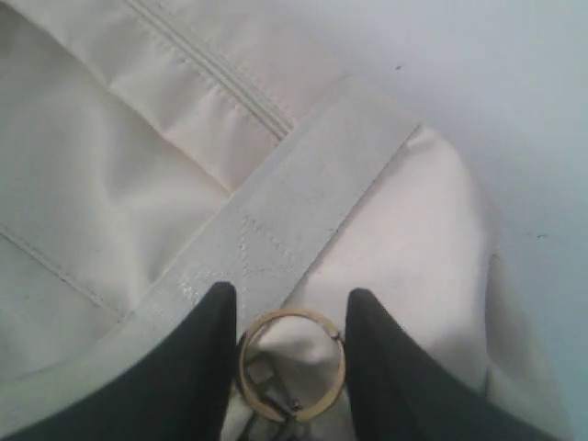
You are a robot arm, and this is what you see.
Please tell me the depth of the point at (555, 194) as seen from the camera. Approximately 0.252 meters
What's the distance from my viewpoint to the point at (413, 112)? Approximately 0.259 meters
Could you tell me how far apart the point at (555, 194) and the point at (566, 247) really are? Approximately 0.030 meters
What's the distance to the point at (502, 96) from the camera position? Approximately 0.255 meters
